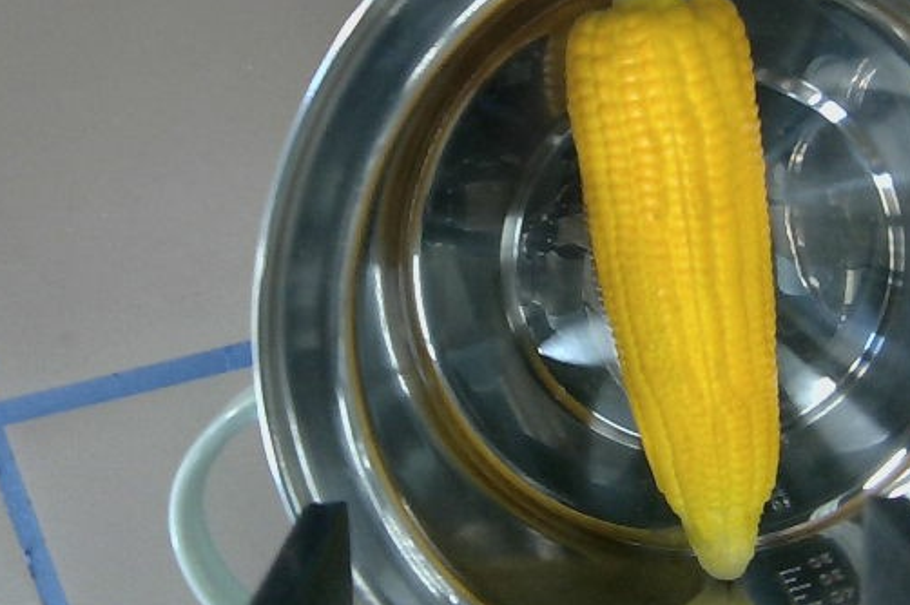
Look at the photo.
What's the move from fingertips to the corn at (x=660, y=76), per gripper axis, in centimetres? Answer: 2.0 centimetres to the right, 8.7 centimetres up and 6.5 centimetres forward.
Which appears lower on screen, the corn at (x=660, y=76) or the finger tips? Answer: The finger tips.
